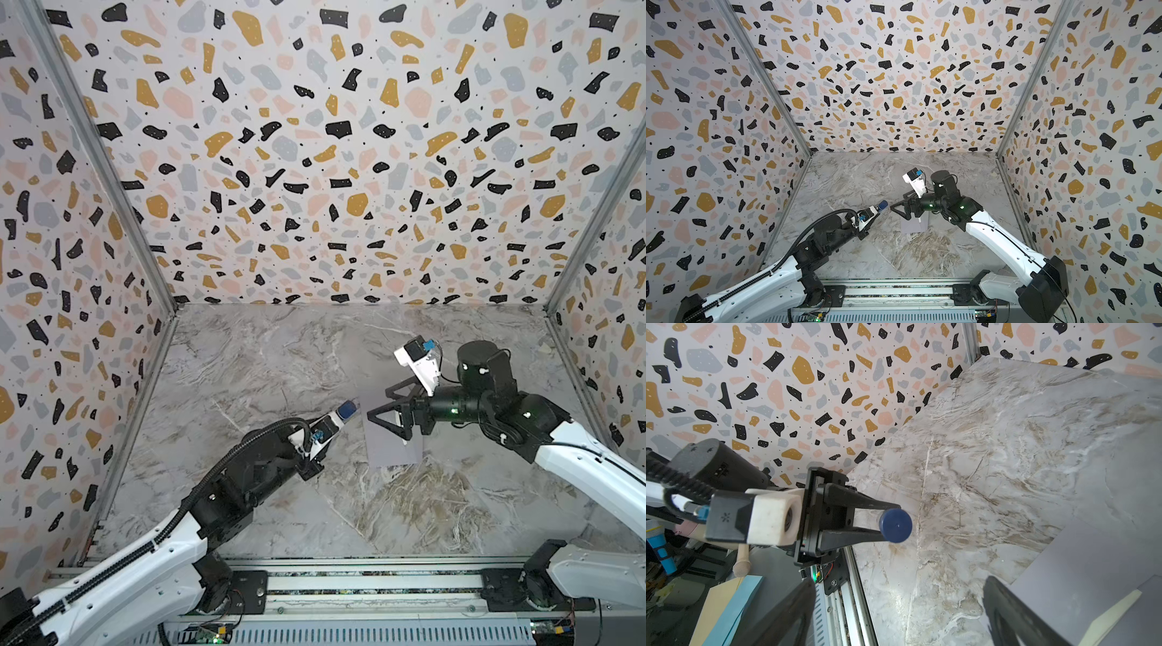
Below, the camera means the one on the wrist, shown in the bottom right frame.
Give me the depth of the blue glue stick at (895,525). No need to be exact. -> 14cm
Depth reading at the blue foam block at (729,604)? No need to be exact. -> 57cm
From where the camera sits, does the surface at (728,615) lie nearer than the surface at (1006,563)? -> no
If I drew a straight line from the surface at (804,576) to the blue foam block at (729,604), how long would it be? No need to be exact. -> 30cm
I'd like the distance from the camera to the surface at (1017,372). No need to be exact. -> 53cm
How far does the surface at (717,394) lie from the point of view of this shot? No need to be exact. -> 48cm
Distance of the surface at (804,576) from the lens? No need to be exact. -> 50cm
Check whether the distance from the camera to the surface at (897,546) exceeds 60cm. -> no
